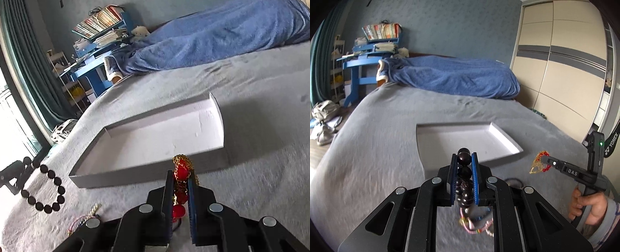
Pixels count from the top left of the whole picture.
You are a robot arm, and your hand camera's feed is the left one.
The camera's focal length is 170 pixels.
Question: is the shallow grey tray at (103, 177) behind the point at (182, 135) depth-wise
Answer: no

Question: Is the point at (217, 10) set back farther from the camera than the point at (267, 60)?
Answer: yes

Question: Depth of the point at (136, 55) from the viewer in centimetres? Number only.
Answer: 109.5

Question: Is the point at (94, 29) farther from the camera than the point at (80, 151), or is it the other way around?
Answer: point at (94, 29)

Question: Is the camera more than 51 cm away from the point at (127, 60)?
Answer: yes

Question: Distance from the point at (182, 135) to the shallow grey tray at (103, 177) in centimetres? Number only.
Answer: 16.3

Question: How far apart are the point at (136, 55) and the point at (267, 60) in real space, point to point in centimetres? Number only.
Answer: 83.3

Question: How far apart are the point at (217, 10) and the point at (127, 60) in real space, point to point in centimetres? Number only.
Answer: 73.0

